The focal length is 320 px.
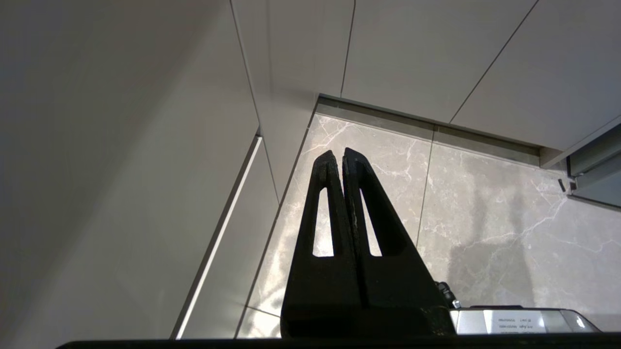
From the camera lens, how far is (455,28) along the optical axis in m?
0.64

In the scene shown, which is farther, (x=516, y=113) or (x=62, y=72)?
(x=516, y=113)

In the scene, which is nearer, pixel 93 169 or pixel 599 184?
pixel 93 169

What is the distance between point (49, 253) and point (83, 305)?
0.05 m

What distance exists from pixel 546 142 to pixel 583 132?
0.08 metres

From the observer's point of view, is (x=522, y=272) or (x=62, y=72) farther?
(x=522, y=272)

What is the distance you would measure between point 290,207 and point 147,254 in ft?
2.17

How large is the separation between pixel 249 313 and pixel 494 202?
758mm

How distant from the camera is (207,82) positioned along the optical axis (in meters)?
0.27

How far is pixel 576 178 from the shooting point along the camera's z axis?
2.895 feet

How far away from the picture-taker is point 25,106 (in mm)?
129

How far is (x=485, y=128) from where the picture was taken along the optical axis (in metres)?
0.87

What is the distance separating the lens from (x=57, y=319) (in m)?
0.18

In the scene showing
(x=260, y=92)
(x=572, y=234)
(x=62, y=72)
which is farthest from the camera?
(x=572, y=234)

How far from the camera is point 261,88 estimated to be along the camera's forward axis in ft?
1.35

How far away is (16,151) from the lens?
0.13 metres

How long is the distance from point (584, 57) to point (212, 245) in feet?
2.53

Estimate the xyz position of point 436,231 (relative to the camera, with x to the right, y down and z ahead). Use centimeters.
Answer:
(36.3, 15.2, 88.3)

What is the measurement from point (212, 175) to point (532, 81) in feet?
2.41

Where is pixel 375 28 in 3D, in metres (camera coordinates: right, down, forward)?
(0.148, -0.329, 0.691)

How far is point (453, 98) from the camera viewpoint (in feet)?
2.66

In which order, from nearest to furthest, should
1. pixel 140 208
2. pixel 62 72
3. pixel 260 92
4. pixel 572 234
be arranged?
pixel 62 72 → pixel 140 208 → pixel 260 92 → pixel 572 234

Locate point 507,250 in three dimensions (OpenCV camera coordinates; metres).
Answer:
(0.557, 0.202, 0.867)
